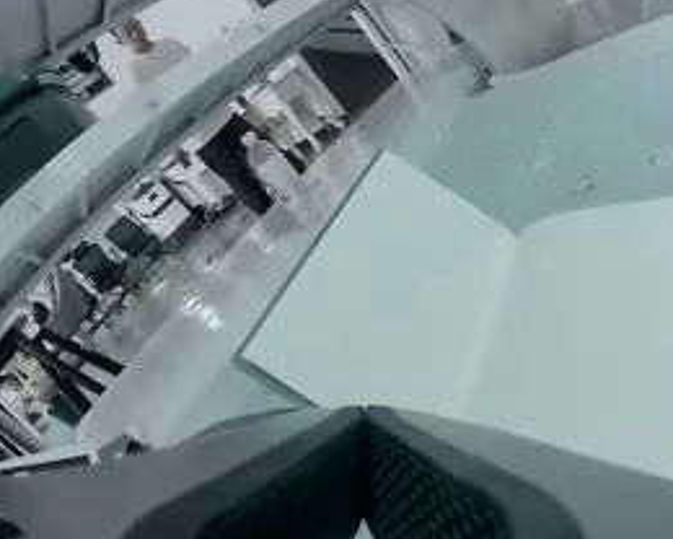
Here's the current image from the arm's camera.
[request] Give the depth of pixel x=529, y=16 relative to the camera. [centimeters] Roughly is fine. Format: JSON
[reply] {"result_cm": 93}
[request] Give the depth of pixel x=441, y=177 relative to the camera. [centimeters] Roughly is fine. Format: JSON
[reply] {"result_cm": 53}
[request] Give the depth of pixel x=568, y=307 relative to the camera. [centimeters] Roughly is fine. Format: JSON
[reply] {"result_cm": 24}
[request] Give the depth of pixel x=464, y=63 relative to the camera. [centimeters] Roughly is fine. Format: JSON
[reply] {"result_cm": 103}
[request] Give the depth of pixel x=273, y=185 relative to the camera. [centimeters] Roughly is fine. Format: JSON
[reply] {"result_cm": 75}
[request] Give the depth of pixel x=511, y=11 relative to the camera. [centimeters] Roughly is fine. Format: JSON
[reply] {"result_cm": 92}
